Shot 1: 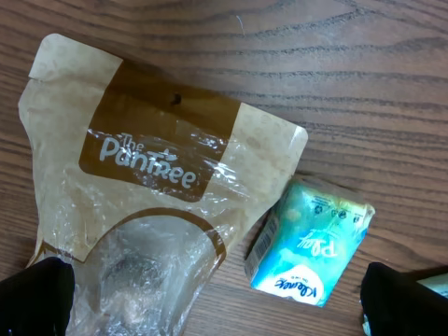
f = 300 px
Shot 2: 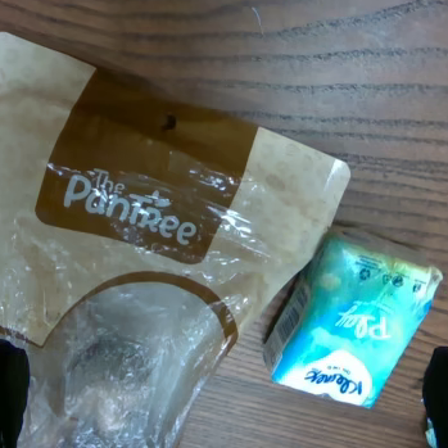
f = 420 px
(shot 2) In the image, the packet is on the right.
